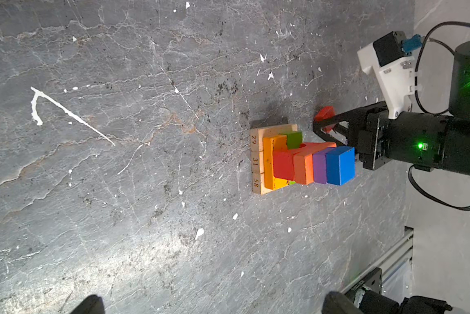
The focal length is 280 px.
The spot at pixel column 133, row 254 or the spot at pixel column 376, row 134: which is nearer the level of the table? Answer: The spot at pixel column 133, row 254
